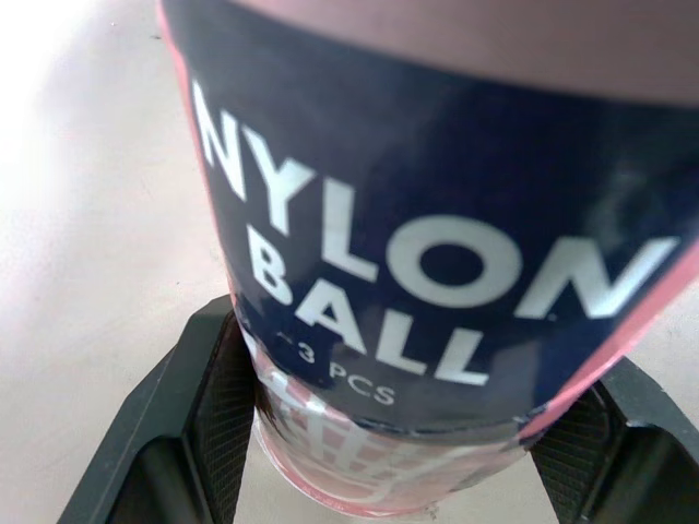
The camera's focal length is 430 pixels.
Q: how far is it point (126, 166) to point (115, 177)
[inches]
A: 0.2in
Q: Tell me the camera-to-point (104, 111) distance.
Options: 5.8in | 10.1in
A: 5.8in
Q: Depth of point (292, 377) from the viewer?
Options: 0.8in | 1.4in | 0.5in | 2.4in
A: 2.4in
